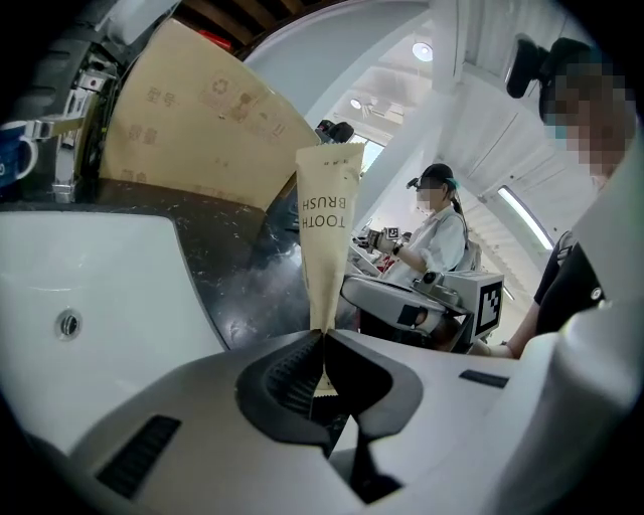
Point x=371, y=202 and the packet seen at x=328, y=230: which is further from the camera?
point x=371, y=202

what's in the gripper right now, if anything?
The gripper is holding a narrow beige paper packet by its end.

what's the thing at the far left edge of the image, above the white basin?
a blue mug with a white handle

From this vantage point, how far off is point x=325, y=253 (cm)?
approx. 10.1 centimeters

Determine whether point x=325, y=279 is positioned farther from the camera than point x=299, y=296. Answer yes or no.
no

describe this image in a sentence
A wrist-camera view of a black-jawed gripper holding a beige toothbrush packet beside a white sink and dark countertop, with a cardboard box behind and two people in caps or headgear on the right.

